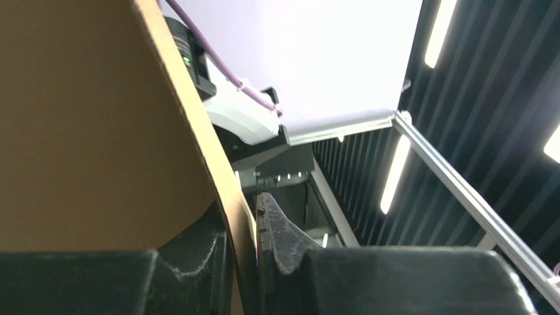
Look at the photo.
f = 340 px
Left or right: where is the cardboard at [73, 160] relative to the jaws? left
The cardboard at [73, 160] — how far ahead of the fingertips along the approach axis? roughly 0.008 m
